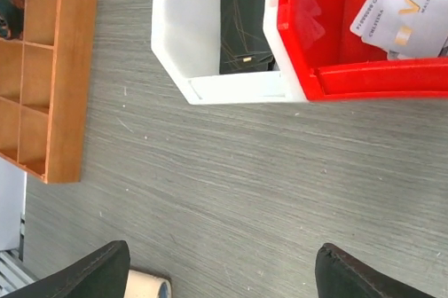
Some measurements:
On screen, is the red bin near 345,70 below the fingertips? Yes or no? No
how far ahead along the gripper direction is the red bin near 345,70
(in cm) 14 cm
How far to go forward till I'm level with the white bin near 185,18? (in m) 0.24 m
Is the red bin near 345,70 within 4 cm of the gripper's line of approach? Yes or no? No
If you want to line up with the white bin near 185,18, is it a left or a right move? Left
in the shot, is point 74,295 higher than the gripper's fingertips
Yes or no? No
